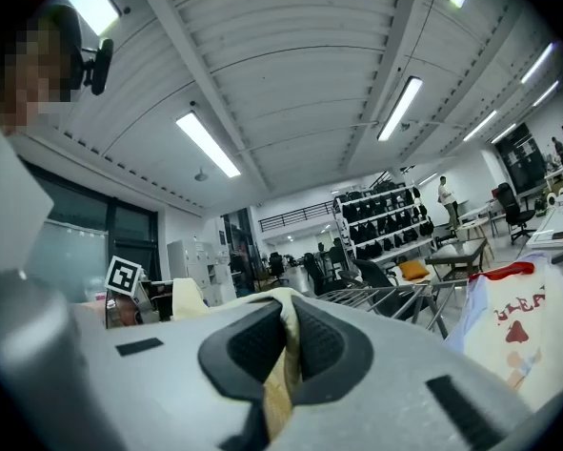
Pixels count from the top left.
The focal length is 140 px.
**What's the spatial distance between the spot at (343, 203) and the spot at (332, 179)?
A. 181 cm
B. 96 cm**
B. 96 cm

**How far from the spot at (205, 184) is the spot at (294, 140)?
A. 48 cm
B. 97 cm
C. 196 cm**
C. 196 cm

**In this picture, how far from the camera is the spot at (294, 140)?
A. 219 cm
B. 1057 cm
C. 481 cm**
A. 219 cm

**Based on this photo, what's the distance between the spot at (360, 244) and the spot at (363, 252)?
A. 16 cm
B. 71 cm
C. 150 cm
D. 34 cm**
A. 16 cm

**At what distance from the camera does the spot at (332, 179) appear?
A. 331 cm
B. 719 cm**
A. 331 cm

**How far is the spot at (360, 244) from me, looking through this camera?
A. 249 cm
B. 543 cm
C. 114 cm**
A. 249 cm

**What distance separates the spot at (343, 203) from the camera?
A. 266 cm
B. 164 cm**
A. 266 cm

